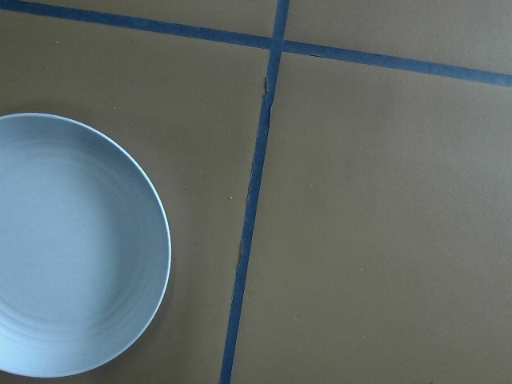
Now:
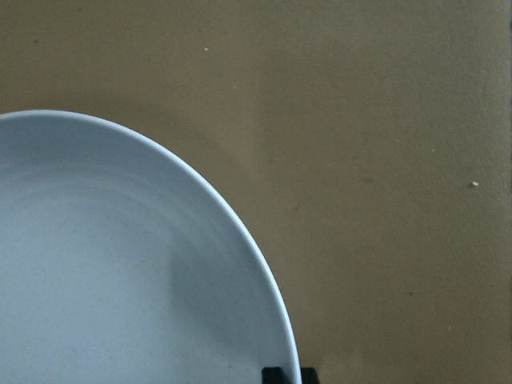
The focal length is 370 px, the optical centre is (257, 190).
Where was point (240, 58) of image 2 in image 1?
[131, 117]
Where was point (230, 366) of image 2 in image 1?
[104, 268]
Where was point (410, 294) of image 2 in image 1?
[196, 243]
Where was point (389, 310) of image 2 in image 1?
[186, 250]
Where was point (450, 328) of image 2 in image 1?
[211, 261]
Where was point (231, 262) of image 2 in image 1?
[111, 219]
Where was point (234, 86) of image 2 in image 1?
[125, 131]
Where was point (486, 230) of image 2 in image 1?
[233, 219]
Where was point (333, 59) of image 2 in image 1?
[176, 128]
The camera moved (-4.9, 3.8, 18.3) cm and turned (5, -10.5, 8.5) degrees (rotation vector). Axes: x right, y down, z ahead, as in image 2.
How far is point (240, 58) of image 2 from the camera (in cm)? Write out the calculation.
Same point in image 1: (131, 117)
Lens distortion: small
Corrected for the turn = (131, 117) rotated by (-5, 10.5, -8.5) degrees = (197, 166)
Parallax in y = 166 - 58 = 108 px
Pixels from centre = 166 - 190 = -24 px
Depth = (focal length × move down - pixels from centre × move ahead) / parallax = (370 × 3.8 - (-24) × 18.3) / 108 = (1406 - (-439.2)) / 108 = 1845.2 / 108 = 17.1 cm
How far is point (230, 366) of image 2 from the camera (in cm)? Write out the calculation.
Same point in image 1: (104, 268)
Lens distortion: small
Corrected for the turn = (104, 268) rotated by (-5, 10.5, -8.5) degrees = (191, 314)
Parallax in y = 314 - 366 = -52 px
Pixels from centre = 314 - 190 = 124 px
Depth = (focal length × move down - pixels from centre × move ahead) / parallax = (370 × 3.8 - 124 × 18.3) / (-52) = (1406 - 2269.2) / (-52) = -863.2 / (-52) = 16.6 cm
